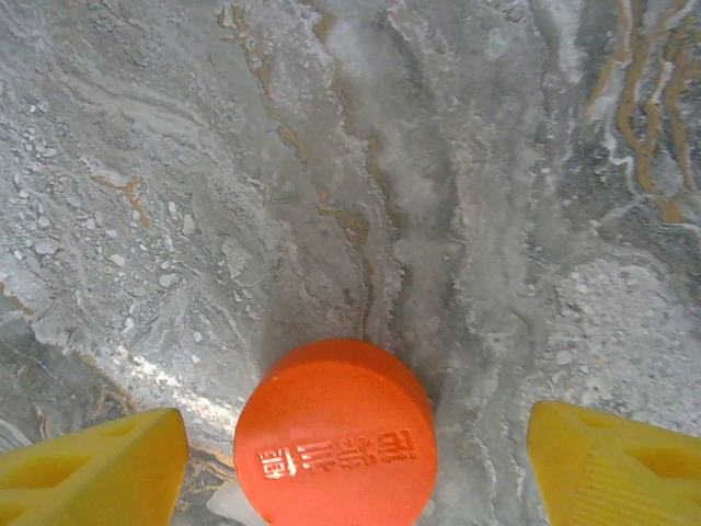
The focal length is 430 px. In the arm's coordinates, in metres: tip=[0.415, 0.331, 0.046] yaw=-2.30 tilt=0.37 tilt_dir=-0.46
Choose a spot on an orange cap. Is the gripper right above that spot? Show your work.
Orange cap: at (334, 438)
Spot straight below the gripper: (358, 415)
Gap right in the picture ≈ -0.005 m
Gap up in the picture ≈ -0.006 m
Picture right, in the arm's axes = (cos(yaw), sin(yaw)) = (cos(-2.30), sin(-2.30)) = (-0.666, -0.746)
Picture up, in the arm's axes = (-sin(yaw), cos(yaw)) = (0.746, -0.666)
Move = gap right * picture right + gap up * picture up = -0.005 * (-0.666, -0.746) + (-0.006) * (0.746, -0.666) = (-0.001, 0.008) m
New position = tip + move = (0.415, 0.331) + (-0.001, 0.008) = (0.414, 0.339) m
Distance to move = sqrt((-0.001)^2 + 0.008^2) = 0.008 m
Lined up (within 0.02 m)? 0.008 < 0.02, so yes
